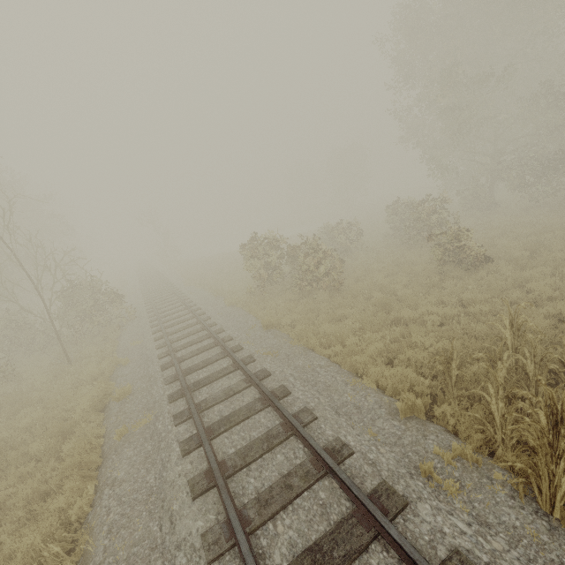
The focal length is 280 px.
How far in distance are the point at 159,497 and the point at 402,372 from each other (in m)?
5.37

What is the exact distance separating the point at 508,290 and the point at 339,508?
901 centimetres

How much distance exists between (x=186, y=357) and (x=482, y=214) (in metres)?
22.7

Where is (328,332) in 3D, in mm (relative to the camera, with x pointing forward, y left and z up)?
(9547, -1566, -1686)

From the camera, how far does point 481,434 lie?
175 inches

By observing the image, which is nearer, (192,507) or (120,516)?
(192,507)

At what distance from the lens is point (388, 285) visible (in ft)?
36.9

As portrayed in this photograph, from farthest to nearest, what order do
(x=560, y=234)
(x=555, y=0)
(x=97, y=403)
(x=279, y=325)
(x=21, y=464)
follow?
(x=555, y=0) → (x=560, y=234) → (x=279, y=325) → (x=97, y=403) → (x=21, y=464)

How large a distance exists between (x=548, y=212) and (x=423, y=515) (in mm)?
20173

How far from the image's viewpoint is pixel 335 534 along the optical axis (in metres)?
3.55

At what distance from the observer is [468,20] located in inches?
789

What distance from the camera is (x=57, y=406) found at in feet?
30.8

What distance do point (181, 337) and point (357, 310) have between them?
704 cm

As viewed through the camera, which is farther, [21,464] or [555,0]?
[555,0]

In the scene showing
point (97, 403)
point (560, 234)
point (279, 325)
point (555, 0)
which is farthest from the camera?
point (555, 0)

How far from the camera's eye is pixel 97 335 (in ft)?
51.9

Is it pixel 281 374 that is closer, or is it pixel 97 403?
pixel 281 374

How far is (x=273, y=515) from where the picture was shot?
3.97 meters

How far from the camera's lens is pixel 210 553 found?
3.69m

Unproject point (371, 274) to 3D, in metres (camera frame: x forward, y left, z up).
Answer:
(13.82, -4.34, 0.37)

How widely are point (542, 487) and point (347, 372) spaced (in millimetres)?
3990

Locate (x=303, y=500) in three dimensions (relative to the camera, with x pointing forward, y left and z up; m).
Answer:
(4.11, -0.30, -3.17)

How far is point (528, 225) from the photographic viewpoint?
1531 cm
